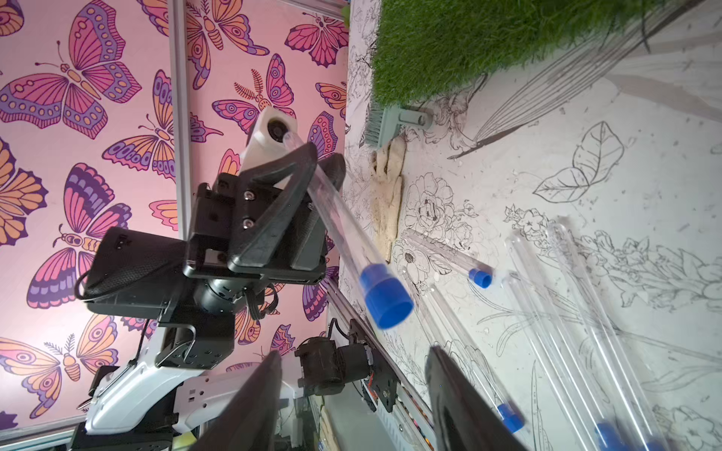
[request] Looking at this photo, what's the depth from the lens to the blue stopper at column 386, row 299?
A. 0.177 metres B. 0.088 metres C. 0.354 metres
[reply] B. 0.088 metres
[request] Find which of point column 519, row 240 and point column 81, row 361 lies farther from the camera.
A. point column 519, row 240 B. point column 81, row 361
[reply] B. point column 81, row 361
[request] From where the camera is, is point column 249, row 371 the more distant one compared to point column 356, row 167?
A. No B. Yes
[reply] A. No
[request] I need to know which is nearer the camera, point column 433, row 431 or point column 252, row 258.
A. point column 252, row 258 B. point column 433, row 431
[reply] A. point column 252, row 258
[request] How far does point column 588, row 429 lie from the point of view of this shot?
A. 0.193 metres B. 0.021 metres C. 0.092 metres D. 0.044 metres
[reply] A. 0.193 metres
